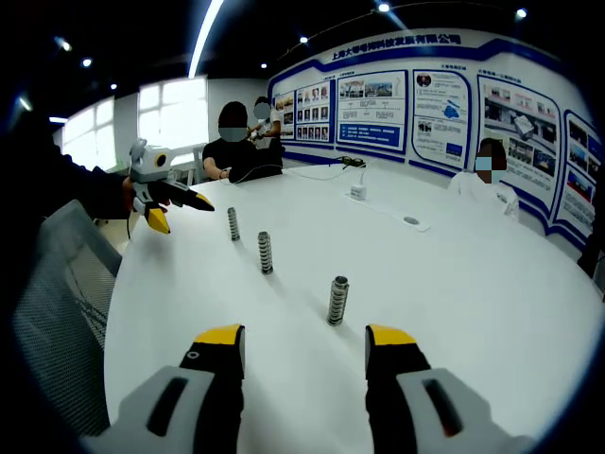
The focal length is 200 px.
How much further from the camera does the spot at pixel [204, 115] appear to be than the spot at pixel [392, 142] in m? 1.46 meters
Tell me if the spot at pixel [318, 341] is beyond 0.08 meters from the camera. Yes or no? Yes
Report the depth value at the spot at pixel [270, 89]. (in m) 3.87 meters
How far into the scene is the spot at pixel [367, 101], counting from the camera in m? 2.07 meters
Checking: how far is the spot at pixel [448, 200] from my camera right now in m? 0.60 meters
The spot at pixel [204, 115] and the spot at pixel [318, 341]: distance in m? 4.88 meters
